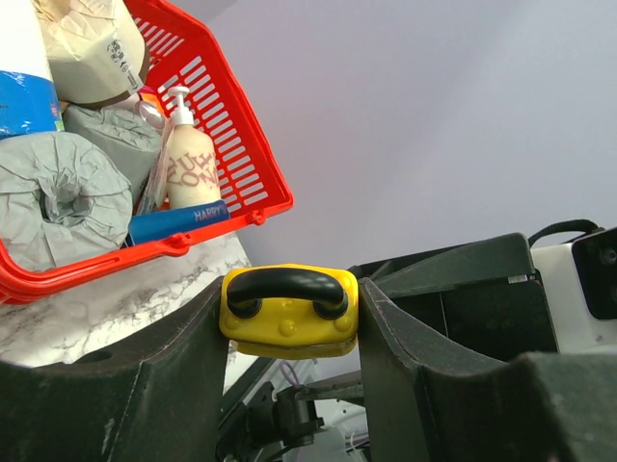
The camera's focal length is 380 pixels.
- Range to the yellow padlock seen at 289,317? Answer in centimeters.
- Roughly 11.9 centimeters.
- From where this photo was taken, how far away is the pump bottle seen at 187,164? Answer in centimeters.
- 54.0 centimeters.
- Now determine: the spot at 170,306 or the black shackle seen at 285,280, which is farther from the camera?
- The spot at 170,306 is more distant.
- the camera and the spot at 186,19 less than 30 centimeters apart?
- no
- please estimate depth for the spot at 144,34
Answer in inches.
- 20.3 inches, roughly.
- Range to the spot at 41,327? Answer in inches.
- Approximately 17.0 inches.
